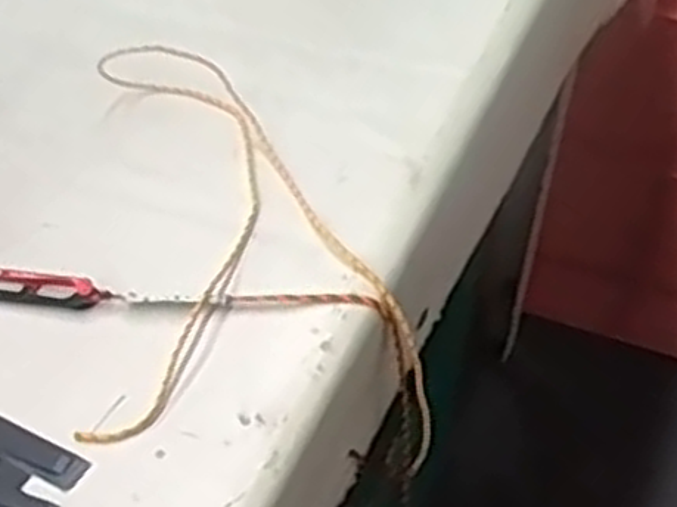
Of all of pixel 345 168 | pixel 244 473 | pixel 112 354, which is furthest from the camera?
pixel 345 168

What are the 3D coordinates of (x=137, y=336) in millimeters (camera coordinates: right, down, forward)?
(-106, 44, 572)

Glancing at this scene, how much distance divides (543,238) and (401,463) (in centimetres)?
76.1

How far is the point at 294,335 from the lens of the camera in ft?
1.867

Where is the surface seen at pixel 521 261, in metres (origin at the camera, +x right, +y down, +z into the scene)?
(0.219, 0.010, 1.343)

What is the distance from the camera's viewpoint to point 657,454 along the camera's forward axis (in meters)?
1.466

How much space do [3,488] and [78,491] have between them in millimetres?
37

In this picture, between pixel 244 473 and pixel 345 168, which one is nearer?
pixel 244 473

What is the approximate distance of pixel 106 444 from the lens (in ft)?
1.735

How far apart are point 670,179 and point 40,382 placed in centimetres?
93.6

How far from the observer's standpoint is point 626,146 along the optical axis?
50.79 inches

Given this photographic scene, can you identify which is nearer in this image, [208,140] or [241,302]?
[241,302]

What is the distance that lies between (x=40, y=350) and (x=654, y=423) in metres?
1.085

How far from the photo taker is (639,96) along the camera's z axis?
1.241 m

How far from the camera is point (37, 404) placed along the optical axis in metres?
0.544

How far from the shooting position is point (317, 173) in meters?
0.655

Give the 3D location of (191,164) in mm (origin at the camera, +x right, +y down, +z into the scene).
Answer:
(-91, -55, 667)

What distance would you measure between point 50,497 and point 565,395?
3.466 feet

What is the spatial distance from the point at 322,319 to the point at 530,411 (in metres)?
0.930

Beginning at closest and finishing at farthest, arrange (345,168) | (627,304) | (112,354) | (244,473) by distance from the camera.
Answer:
(244,473)
(112,354)
(345,168)
(627,304)

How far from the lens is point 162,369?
0.556 metres

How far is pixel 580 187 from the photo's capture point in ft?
4.392
